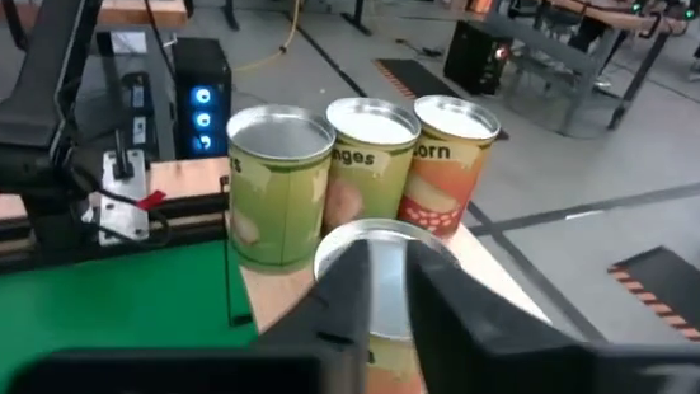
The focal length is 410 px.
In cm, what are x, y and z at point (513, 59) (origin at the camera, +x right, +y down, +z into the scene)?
(130.0, -109.4, 322.7)

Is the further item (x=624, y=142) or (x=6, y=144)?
(x=624, y=142)

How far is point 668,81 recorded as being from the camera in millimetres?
4121

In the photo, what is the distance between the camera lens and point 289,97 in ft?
9.040

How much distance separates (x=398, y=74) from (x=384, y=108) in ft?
10.417

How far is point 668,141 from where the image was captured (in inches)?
116.79

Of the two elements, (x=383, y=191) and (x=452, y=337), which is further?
(x=383, y=191)

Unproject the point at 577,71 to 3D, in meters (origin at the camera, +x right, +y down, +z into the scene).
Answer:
(1.641, -0.903, 2.920)

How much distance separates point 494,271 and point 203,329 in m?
0.285

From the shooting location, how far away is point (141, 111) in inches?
71.49

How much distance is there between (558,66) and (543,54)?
158 millimetres

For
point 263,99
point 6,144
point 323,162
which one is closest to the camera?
point 323,162

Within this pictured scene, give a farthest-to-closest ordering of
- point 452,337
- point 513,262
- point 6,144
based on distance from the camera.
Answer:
1. point 513,262
2. point 6,144
3. point 452,337

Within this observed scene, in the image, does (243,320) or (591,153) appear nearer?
(243,320)

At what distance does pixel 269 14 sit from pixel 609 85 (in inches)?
126.18

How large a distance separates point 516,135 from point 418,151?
8.879 feet

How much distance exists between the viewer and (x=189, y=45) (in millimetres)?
1982

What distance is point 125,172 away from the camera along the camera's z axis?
1.817ft

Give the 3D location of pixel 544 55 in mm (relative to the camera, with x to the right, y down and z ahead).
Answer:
(1528, -1113, 3188)

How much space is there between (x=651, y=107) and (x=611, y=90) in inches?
29.97

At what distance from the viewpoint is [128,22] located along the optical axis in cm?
119.0

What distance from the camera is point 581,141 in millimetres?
2793

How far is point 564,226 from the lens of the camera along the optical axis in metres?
2.015
